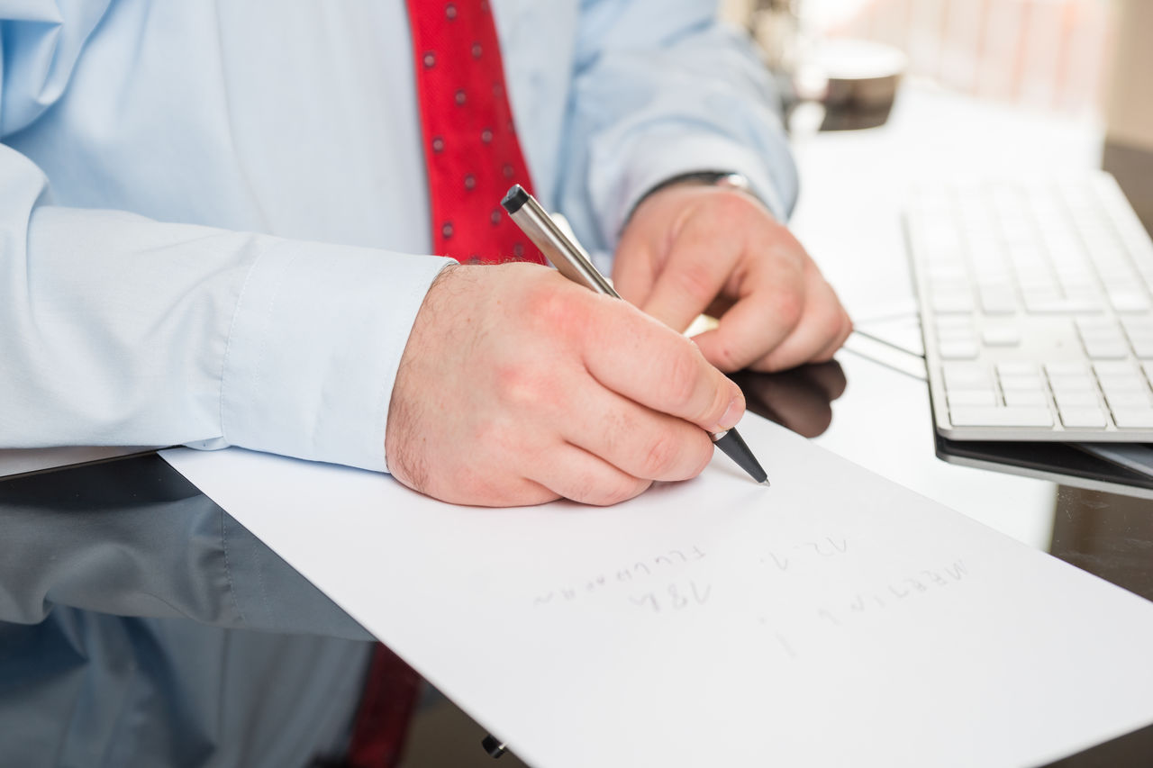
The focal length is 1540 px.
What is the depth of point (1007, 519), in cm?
51.8
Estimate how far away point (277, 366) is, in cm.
54.6
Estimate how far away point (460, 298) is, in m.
0.533
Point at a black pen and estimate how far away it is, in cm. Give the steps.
Location: (595, 282)
Edges: (510, 189), (766, 484)
Size in pixels = √((766 − 510)² + (484 − 189)²) = 391 px
Real size ≈ 13.0 cm
Distance from the camera = focal length × real size ÷ size in pixels = 1540 × 13.0 ÷ 391 = 51.2 cm
